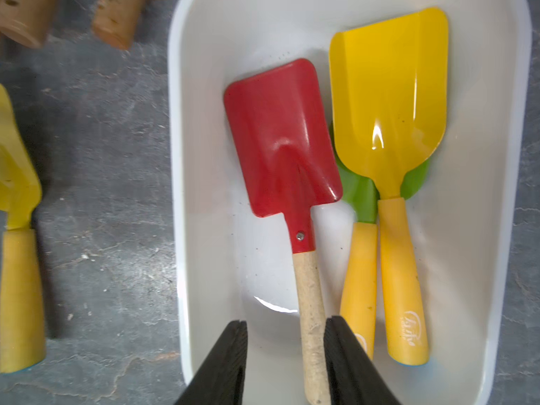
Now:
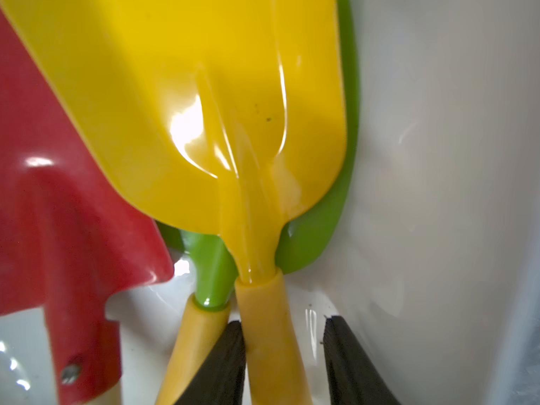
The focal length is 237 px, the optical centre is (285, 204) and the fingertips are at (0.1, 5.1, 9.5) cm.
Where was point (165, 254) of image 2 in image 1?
[341, 187]
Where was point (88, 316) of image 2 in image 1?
[304, 214]
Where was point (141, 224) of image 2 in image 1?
[331, 172]
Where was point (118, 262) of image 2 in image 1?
[318, 189]
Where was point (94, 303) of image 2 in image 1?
[306, 208]
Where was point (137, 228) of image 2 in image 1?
[328, 173]
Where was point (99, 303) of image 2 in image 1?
[308, 209]
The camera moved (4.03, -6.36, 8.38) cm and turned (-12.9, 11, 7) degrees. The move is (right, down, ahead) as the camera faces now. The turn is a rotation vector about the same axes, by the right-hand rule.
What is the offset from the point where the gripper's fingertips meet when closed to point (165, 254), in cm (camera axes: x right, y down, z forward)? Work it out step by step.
In image 1: (341, 187)
Lens distortion: small
With the camera's turn undone = (341, 187) rotated by (12.9, -11, -7) degrees = (290, 129)
Disparity in x = 290 - 165 = 125 px
Pixels from centre = 290 - 285 = 5 px
Depth = (focal length * move right - pixels from centre * move ahead) / disparity = (237 * 4.03 - 5 * 8.38) / 125 = (955.11 - 41.9) / 125 = 913.21 / 125 = 7.3 cm
Right of the camera = (x - centre x) * depth / focal length = (165 - 285) * 7.3 / 237 = -3.7 cm
Down from the camera = (y - centre y) * depth / focal length = (254 - 204) * 7.3 / 237 = 1.5 cm
Offset = (right, down, depth) - fingertips = (-3.7, 1.5, 7.3) - (0.1, 5.1, 9.5) = (-3.8, -3.6, -2.2) cm
Between the fingers? no
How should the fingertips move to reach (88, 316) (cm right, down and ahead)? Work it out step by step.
In image 1: (304, 214)
Lens distortion: small
With the camera's turn undone = (304, 214) rotated by (12.9, -11, -7) degrees = (256, 160)
Disparity in x = 256 - 88 = 168 px
Pixels from centre = 256 - 285 = -29 px
Depth = (focal length * move right - pixels from centre * move ahead) / disparity = (237 * 4.03 - (-29) * 8.38) / 168 = (955.11 - (-243.02)) / 168 = 1198.13 / 168 = 7.1 cm
Right of the camera: about -5.9 cm
Down from the camera: about 3.2 cm
Offset = (right, down, depth) - fingertips = (-5.9, 3.2, 7.1) - (0.1, 5.1, 9.5) = (-6.0, -1.9, -2.4) cm
Between the fingers? no
